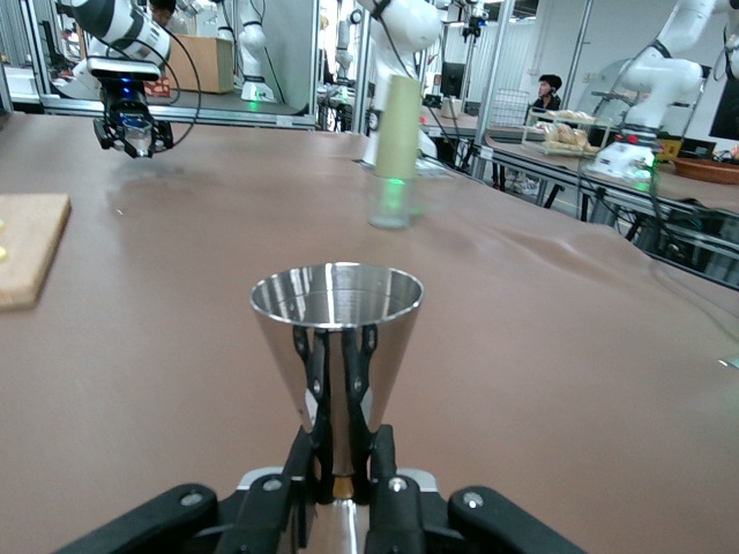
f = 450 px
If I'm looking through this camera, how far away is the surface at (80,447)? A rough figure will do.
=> 28 centimetres
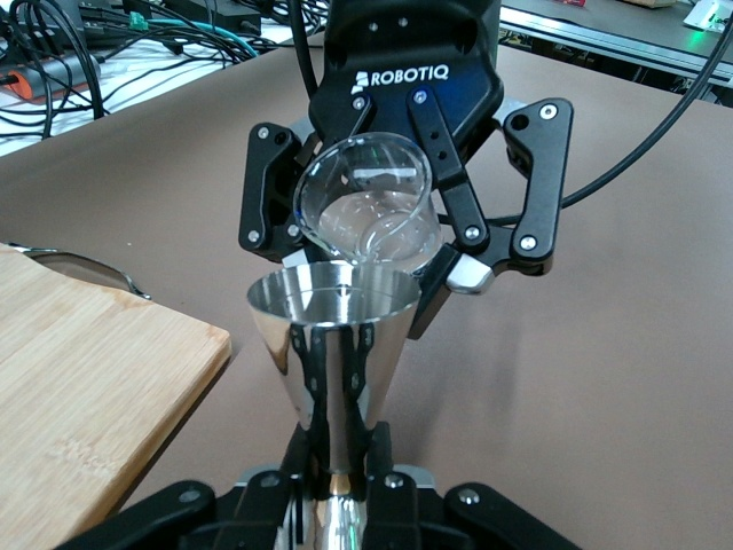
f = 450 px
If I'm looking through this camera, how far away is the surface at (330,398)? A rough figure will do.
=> 12 centimetres
